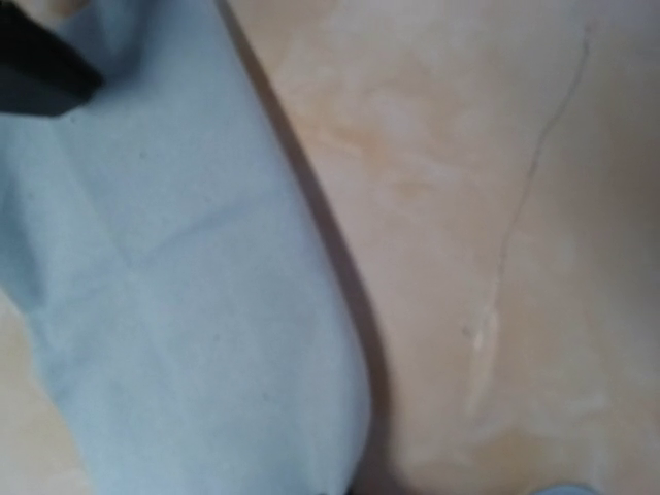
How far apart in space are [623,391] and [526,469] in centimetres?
2.2

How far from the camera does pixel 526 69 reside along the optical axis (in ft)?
0.284

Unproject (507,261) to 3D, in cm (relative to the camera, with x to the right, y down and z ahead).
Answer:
(3.2, 0.2, 8.8)

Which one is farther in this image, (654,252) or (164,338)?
(164,338)

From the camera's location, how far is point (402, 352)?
9.2 centimetres

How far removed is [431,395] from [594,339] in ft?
0.099

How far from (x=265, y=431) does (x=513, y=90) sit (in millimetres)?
78

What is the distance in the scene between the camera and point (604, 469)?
3.30 inches

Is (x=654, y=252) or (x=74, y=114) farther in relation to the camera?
(x=74, y=114)

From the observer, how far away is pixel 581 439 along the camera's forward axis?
85mm

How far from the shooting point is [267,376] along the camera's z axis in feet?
0.320

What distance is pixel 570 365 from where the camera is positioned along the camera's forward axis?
0.280 ft

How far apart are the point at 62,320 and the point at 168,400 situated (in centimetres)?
3.1

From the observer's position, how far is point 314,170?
9.6cm

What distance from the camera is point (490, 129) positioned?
0.289 ft

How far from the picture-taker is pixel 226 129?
3.90 inches

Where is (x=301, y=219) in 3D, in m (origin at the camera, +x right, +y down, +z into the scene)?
(-0.004, -0.005, 0.096)

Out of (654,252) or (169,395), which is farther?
(169,395)

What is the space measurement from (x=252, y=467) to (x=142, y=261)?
0.153 ft

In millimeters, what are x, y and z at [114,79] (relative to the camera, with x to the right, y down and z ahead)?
(-45, -36, 105)

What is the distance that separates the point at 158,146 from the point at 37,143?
33mm
